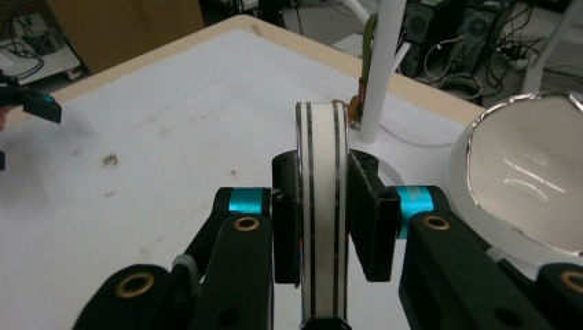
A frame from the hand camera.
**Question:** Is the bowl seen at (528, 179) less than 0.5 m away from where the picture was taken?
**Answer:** yes

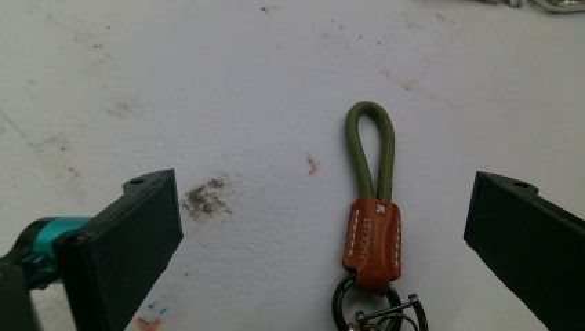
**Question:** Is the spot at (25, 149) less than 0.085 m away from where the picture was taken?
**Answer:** no

